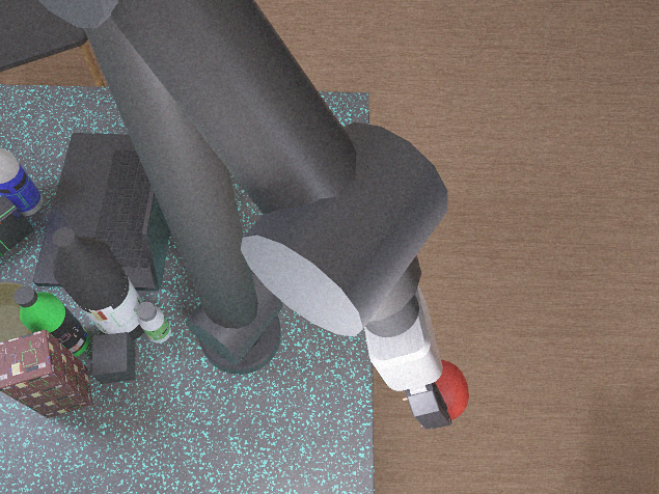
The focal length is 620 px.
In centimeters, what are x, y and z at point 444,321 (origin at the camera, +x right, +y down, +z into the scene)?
(38.2, 24.7, 206.9)

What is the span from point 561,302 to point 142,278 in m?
1.50

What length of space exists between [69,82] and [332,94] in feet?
5.26

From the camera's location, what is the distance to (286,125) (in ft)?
1.33

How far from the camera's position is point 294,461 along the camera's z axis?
1.00 metres

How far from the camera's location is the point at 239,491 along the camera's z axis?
0.97 m

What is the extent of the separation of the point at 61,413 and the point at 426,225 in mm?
824

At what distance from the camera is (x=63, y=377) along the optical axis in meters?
0.92

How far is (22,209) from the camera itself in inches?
46.42

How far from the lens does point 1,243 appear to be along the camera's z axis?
113.8 cm

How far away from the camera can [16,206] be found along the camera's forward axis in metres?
1.17

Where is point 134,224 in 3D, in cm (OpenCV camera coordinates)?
(-37.5, -4.3, 118.4)

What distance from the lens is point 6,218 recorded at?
3.643 feet

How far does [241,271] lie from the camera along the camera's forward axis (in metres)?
0.82

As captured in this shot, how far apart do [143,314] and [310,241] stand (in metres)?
0.67

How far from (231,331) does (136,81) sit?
1.752 feet

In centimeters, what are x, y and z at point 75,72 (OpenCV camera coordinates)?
(-104.2, -71.6, 253.8)
